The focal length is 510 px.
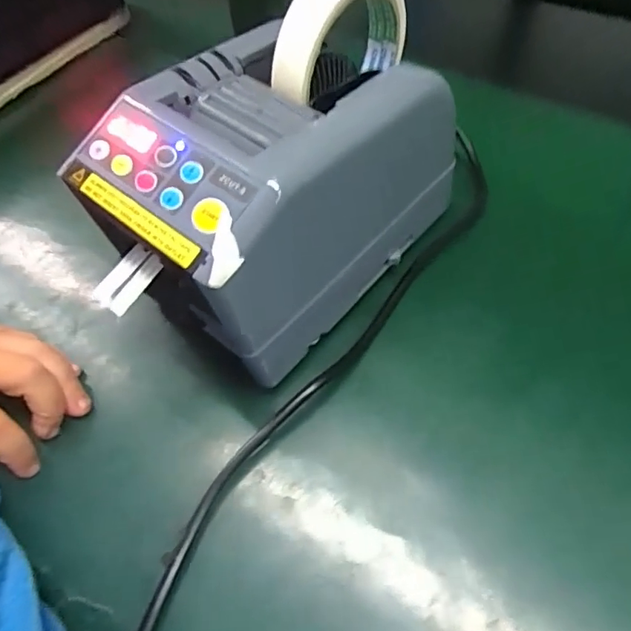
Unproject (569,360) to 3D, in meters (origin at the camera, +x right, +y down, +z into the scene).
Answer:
(0.279, 0.049, 0.559)

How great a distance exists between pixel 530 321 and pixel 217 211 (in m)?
0.46

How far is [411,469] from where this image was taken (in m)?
0.65

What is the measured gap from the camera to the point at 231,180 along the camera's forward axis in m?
0.21

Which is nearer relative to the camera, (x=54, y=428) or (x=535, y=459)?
(x=54, y=428)

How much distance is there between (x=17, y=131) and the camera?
503 mm

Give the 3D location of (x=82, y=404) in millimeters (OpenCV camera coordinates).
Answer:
(-136, 52, 297)

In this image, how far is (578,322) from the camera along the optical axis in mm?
543

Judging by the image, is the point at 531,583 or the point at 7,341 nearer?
the point at 7,341

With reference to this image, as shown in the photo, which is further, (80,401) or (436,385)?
(436,385)

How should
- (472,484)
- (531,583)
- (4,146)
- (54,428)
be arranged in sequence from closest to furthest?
(54,428) < (4,146) < (531,583) < (472,484)

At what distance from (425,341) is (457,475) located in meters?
0.17

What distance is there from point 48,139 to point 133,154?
1.131 ft

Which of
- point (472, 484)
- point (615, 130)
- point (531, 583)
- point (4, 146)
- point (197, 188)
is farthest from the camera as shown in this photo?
point (472, 484)

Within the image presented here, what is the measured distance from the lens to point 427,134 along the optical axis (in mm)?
277

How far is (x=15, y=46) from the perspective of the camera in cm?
47.0

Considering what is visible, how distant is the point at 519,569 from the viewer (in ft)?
1.85

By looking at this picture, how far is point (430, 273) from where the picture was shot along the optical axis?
588 millimetres

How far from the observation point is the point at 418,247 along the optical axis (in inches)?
13.78

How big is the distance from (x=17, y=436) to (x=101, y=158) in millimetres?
153

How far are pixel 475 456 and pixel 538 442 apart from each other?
0.07 metres

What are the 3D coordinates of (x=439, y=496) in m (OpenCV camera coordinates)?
(0.154, 0.224, 0.631)

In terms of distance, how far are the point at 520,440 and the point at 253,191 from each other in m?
0.51
